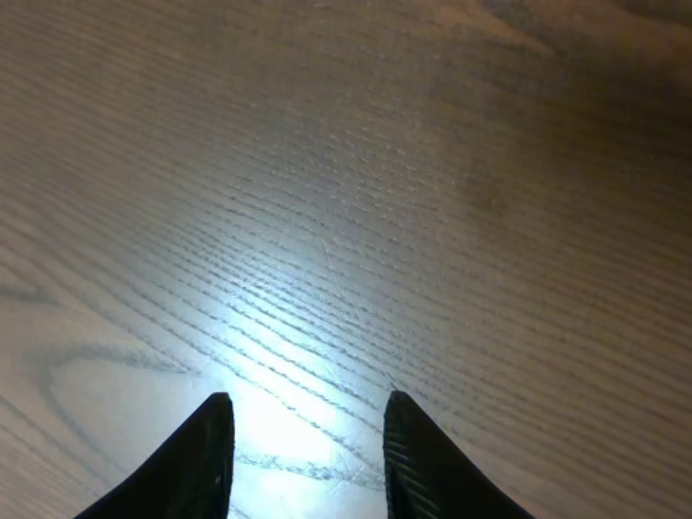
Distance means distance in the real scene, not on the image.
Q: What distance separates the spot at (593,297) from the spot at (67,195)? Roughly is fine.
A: 24 cm
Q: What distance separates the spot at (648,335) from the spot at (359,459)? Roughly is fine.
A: 13 cm
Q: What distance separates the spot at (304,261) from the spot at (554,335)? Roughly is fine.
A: 10 cm
